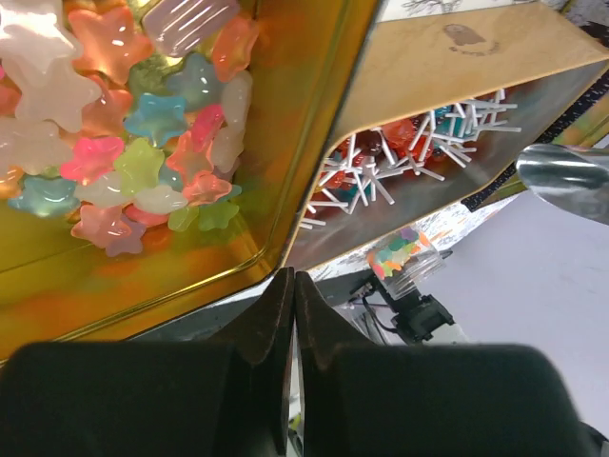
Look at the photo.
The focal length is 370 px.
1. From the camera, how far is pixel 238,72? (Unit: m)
0.126 m from the camera.
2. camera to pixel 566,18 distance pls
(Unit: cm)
About 22.4 cm from the camera.
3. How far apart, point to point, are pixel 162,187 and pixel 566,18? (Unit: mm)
Around 256 mm.
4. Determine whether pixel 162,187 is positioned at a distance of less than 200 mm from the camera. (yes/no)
yes
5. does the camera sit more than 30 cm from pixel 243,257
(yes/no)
no
